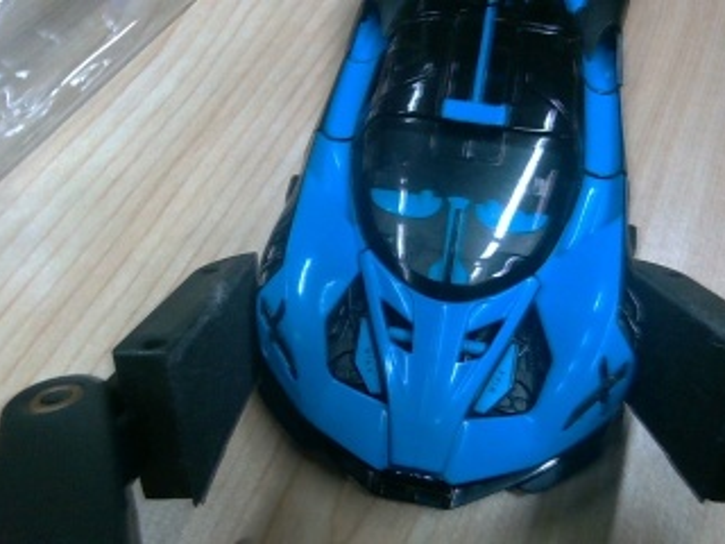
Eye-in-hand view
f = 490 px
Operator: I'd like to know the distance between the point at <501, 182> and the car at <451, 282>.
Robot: Approximately 1.9 centimetres
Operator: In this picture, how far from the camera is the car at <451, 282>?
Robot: Approximately 7.7 centimetres
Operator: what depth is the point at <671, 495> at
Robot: Approximately 8.9 centimetres
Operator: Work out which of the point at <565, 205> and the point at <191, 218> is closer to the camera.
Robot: The point at <565, 205>
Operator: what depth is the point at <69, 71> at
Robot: Approximately 14.7 centimetres
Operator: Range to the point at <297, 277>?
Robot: Approximately 8.3 centimetres
